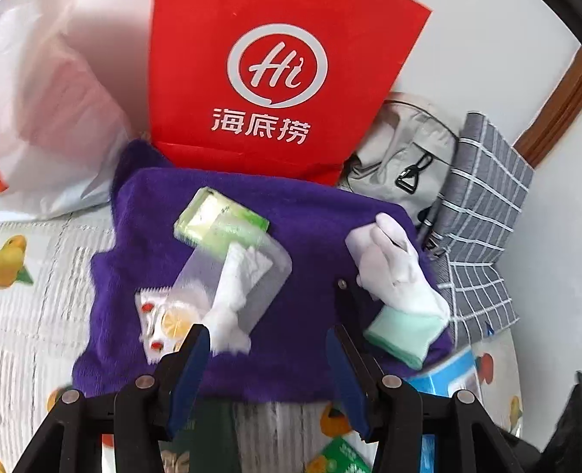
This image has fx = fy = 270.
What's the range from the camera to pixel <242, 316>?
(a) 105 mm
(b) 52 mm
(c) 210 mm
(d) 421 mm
(c)
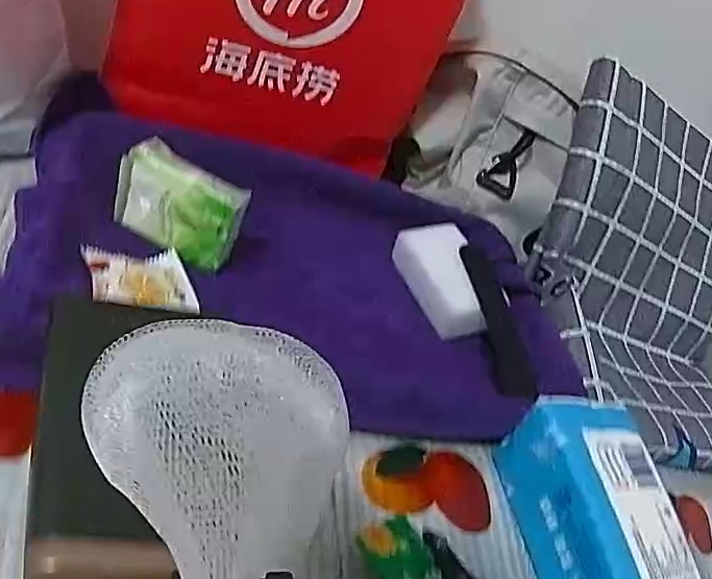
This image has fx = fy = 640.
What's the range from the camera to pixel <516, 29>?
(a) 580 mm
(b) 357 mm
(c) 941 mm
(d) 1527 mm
(a)
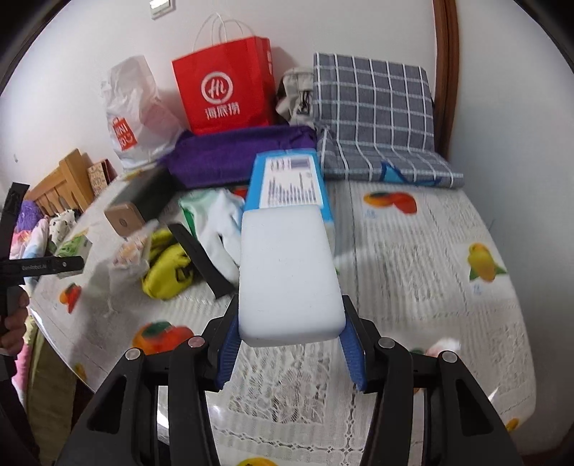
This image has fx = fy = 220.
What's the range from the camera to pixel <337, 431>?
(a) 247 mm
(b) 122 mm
(b)
